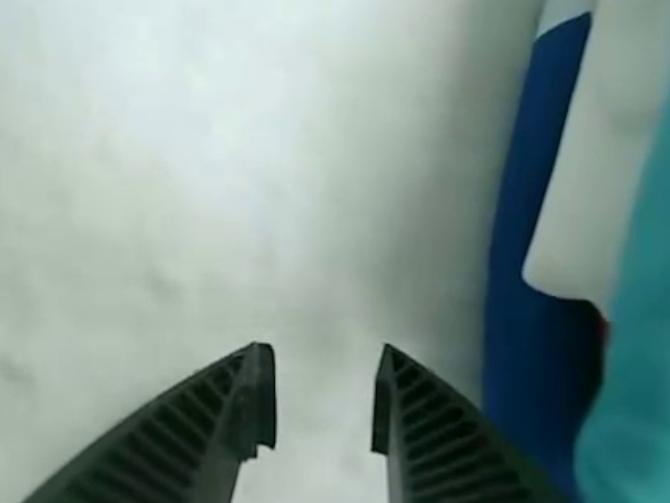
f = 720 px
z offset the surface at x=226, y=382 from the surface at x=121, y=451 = 2.1 cm.
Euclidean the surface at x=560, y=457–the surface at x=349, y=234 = 5.6 cm.
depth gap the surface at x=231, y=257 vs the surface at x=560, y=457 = 2.2 cm.
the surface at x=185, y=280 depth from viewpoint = 14.1 cm.
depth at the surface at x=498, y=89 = 14.6 cm.
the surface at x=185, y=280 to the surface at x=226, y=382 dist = 2.9 cm.
